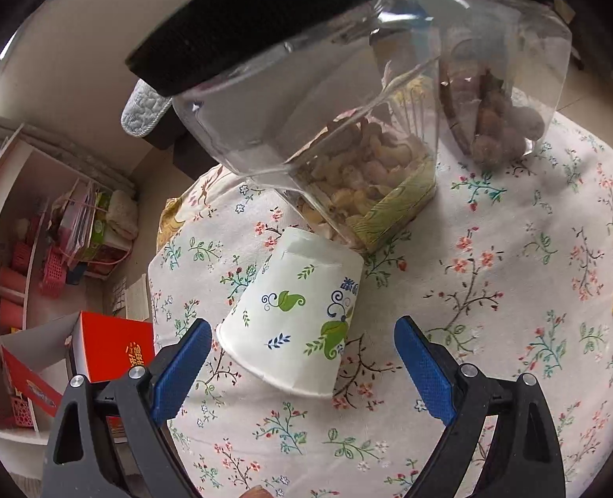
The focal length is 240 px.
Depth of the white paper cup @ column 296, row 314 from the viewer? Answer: 11.5 centimeters
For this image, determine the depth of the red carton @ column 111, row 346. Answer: 38.5 centimeters
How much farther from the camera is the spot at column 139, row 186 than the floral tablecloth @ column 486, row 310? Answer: 83.0 centimeters
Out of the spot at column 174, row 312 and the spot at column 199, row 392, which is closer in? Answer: The spot at column 199, row 392
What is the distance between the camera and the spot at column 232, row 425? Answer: 16.5 centimeters
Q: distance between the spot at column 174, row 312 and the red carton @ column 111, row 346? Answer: 37.2 centimeters
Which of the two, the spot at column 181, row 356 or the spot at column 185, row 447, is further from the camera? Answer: The spot at column 185, row 447
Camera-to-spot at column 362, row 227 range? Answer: 13.1 centimeters
